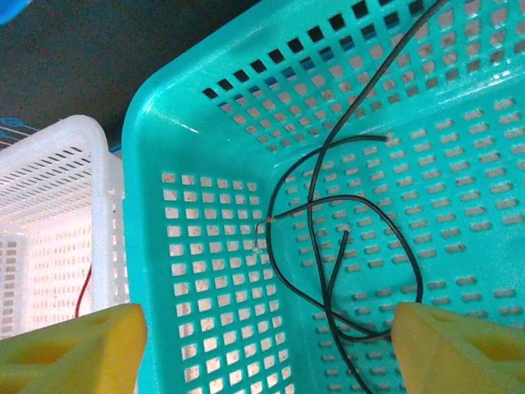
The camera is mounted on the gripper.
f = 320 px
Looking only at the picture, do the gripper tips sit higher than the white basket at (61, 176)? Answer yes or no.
No.
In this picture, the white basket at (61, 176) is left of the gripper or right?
Left, judging by the image.
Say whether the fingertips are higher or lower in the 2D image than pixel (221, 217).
In the 2D image, the fingertips appear lower than pixel (221, 217).
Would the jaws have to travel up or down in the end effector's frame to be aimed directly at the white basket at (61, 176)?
It's down.
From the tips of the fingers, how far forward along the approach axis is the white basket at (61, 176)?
0.196 m.
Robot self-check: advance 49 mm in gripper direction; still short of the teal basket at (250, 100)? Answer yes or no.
yes
